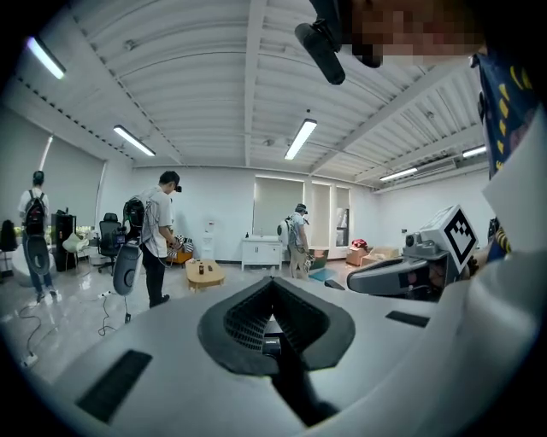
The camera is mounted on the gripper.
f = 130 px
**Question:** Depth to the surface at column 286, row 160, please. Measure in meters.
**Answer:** 3.47 m.

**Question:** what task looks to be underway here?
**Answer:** Several people in headgear, some with backpacks, seem to be working around the room with hand-held devices, but the exact task isn't clear.

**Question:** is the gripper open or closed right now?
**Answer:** I can't tell for sure from this view, since the dark jaws at the bottom don't show their state clearly.

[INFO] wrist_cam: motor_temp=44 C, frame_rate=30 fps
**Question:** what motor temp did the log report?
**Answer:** The log reported a motor temp of 44 C.

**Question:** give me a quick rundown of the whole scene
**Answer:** It's a wide fisheye view of a bright white room with strip lights on a ribbed ceiling and a shiny floor. A few people are standing around, with a low wooden table and a white cabinet towards the back. Pale device parts and a black-and-white square marker are in the foreground.

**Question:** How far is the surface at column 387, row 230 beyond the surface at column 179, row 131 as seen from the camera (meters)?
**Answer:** 2.02 m.

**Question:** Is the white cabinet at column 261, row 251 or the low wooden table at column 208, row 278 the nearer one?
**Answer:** The low wooden table.

